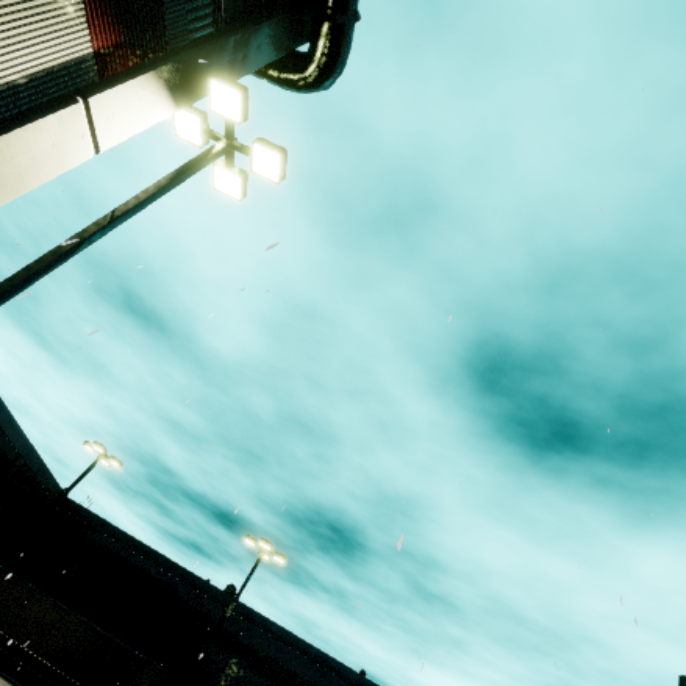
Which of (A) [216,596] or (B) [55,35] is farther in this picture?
(A) [216,596]

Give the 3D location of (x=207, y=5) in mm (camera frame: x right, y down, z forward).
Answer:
(-2355, -6006, 8564)

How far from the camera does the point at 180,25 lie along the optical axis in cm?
830

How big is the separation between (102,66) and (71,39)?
0.65m

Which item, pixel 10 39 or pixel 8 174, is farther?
pixel 8 174

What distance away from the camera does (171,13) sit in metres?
7.99

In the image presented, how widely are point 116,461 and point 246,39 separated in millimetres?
25876

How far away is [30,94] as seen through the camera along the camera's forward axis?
6.74 metres

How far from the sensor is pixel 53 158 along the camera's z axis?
24.0ft

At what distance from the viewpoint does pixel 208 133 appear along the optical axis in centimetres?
969

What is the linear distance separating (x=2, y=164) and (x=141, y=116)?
2.42m

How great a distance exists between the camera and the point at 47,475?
46.9 meters

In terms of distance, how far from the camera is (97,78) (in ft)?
24.5

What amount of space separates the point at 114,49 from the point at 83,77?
0.68 m

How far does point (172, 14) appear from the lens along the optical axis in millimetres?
8031

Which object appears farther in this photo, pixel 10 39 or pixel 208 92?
pixel 208 92

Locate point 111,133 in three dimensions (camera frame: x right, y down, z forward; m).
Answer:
(-3.59, -3.36, 7.98)

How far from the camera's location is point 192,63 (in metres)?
8.70

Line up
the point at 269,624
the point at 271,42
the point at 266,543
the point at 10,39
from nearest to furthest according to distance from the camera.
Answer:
the point at 10,39 → the point at 271,42 → the point at 266,543 → the point at 269,624

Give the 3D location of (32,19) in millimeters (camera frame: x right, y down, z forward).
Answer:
(-3816, -4056, 6233)

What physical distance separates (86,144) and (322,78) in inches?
245

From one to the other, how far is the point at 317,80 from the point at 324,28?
122cm

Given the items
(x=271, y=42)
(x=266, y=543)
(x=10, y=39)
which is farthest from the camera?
(x=266, y=543)
